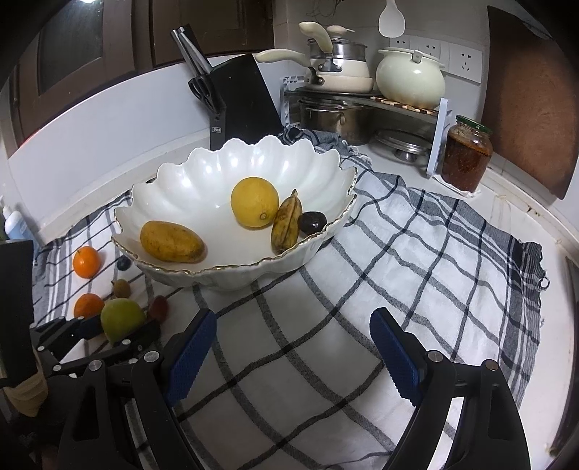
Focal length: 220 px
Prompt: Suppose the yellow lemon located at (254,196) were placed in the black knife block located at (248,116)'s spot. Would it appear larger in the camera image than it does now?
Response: no

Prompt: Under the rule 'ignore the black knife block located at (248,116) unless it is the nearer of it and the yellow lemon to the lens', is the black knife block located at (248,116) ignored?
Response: yes

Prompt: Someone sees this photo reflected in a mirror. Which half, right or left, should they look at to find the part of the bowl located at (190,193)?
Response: right

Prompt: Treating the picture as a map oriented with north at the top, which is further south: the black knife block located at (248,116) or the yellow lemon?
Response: the yellow lemon

